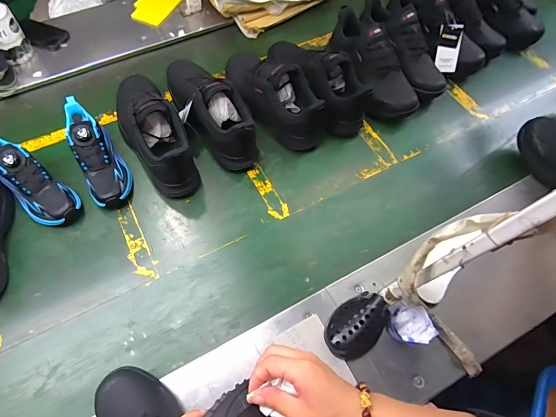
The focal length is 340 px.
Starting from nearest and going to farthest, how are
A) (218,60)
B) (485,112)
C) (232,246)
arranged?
(232,246) → (485,112) → (218,60)

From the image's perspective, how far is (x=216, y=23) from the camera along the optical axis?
3.406 feet

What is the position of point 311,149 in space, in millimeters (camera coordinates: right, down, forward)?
(79, -145, 852)

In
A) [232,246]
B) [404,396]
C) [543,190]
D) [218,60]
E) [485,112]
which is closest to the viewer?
[404,396]

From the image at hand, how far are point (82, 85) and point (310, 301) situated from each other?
31.27 inches

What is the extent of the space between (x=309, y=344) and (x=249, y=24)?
88.9cm

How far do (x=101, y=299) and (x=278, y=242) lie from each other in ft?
1.199

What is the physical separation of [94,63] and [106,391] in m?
0.819

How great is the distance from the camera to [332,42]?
37.40 inches

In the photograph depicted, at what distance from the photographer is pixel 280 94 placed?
2.645 feet

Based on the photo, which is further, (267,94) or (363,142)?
(363,142)

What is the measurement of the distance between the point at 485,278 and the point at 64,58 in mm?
1233

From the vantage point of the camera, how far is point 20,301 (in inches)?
24.00

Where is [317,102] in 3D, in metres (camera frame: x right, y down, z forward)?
(0.081, -0.227, 0.751)

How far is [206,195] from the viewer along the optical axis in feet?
2.479

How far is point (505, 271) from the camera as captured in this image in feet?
2.830

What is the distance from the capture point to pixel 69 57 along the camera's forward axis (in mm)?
897

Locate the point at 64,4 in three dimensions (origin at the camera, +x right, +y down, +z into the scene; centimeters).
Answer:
(-80.8, -77.2, 122.7)

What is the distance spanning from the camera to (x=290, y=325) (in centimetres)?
62.9

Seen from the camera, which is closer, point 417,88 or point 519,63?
point 417,88

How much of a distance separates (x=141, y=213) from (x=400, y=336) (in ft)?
1.812

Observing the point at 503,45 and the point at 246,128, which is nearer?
the point at 246,128

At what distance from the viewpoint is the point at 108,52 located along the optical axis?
92.0 centimetres
